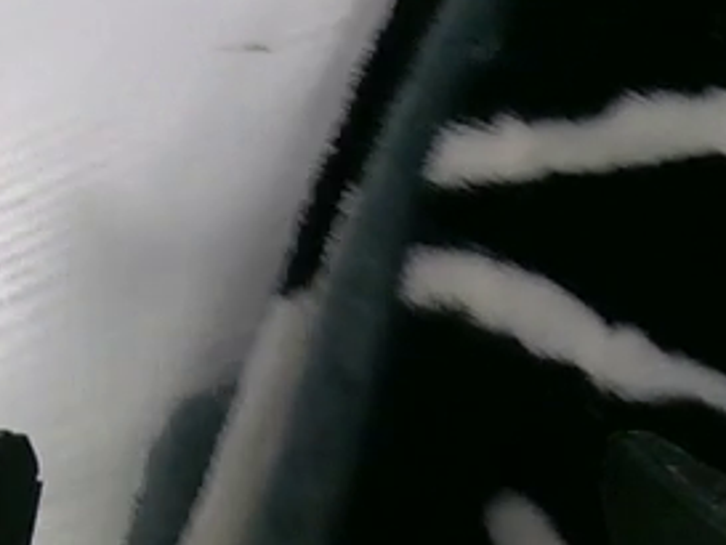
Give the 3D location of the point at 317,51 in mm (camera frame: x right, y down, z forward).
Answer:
(-9, -45, 217)

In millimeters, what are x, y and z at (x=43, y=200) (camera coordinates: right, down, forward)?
(-65, -15, 213)

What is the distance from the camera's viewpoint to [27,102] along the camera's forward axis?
0.21 m

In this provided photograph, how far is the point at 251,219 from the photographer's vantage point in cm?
21.8

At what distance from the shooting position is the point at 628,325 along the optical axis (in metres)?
0.19

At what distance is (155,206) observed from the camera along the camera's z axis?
216mm

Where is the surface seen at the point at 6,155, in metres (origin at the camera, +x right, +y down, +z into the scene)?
(-0.072, -0.024, 0.212)

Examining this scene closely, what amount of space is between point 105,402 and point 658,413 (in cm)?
11.2

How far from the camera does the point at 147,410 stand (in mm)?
219

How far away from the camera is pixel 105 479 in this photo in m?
0.22

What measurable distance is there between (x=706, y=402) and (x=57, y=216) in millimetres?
133

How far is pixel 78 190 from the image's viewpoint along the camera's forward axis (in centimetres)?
21.4

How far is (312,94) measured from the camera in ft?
0.71

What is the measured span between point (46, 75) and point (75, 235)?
32 mm

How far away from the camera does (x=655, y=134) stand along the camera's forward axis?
7.35 inches

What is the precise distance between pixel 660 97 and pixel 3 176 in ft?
0.42
